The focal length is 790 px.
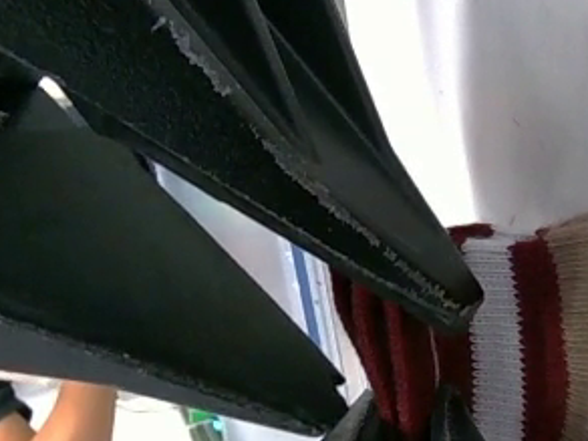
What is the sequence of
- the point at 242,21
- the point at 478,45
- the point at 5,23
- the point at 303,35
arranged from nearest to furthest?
the point at 5,23 < the point at 242,21 < the point at 303,35 < the point at 478,45

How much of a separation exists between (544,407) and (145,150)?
0.08 m

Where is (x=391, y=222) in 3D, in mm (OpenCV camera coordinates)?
(14, 0, 111)

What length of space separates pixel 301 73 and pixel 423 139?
0.07 metres

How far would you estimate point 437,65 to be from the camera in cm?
16.9

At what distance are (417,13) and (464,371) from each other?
80 millimetres

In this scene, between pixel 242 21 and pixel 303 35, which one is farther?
pixel 303 35

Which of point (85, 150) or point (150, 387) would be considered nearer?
point (150, 387)

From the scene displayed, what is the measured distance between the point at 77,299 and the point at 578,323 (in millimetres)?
78

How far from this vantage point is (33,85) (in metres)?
0.14

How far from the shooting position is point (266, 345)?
0.447ft

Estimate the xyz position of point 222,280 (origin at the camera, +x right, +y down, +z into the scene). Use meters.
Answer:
(-0.012, 0.011, 0.142)

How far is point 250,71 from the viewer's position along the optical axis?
0.335 feet

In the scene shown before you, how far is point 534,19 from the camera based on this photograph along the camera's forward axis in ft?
0.43

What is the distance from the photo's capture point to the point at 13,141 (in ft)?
0.43

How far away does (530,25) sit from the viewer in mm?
132

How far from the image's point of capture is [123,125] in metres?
0.09

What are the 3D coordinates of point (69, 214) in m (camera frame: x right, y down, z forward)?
(-0.033, 0.000, 0.129)

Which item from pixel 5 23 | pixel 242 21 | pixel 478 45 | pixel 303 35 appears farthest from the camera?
pixel 478 45

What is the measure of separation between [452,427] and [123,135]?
0.208ft

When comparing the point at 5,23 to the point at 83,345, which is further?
the point at 83,345

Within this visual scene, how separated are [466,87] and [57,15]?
94 mm

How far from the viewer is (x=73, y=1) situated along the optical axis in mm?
82
